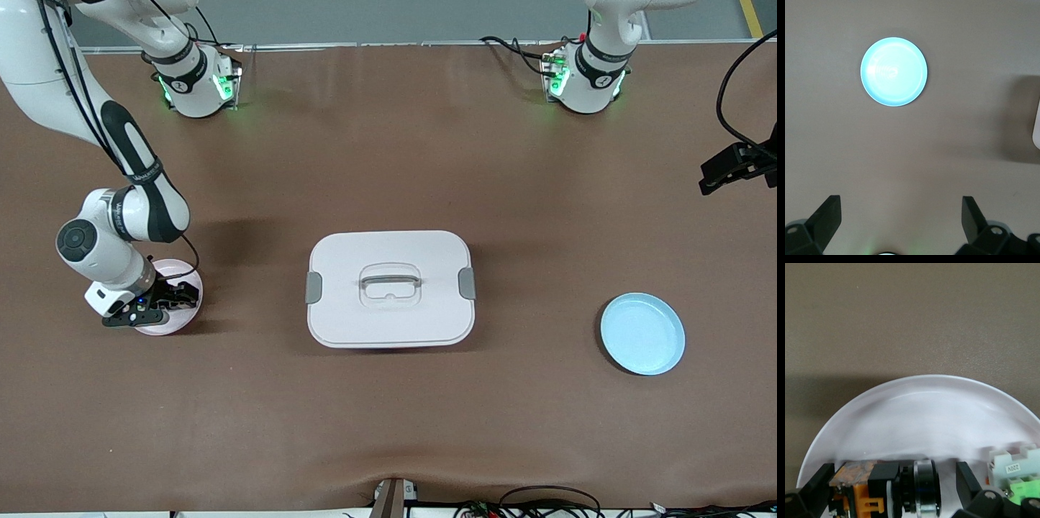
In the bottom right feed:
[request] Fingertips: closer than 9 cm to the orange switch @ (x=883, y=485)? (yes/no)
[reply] Yes.
